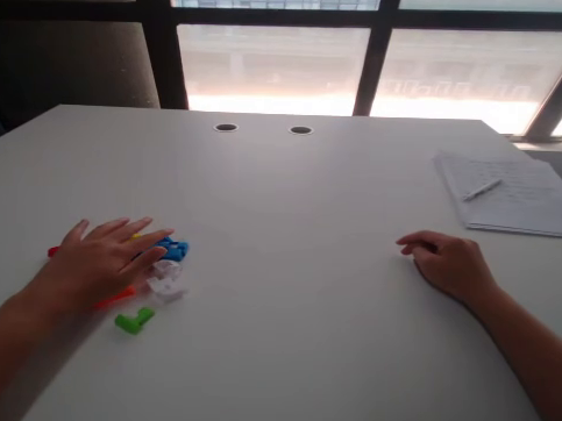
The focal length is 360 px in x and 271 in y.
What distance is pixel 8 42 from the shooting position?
1.36 metres

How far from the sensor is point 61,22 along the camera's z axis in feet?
4.32

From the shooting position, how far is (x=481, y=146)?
869 millimetres

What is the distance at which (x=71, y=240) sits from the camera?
434 mm

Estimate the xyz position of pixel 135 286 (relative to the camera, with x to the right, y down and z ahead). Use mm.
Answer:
(-178, 122, 443)

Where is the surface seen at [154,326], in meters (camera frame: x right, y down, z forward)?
(-0.140, 0.169, 0.404)

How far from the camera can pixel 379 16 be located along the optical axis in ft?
4.09

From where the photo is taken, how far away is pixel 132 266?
0.41 m

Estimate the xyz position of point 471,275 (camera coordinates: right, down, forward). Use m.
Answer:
(0.220, 0.099, 0.437)

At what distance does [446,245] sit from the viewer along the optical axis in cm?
46.3

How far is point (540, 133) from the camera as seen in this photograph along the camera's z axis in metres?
1.74

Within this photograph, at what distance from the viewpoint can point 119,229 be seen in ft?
1.47
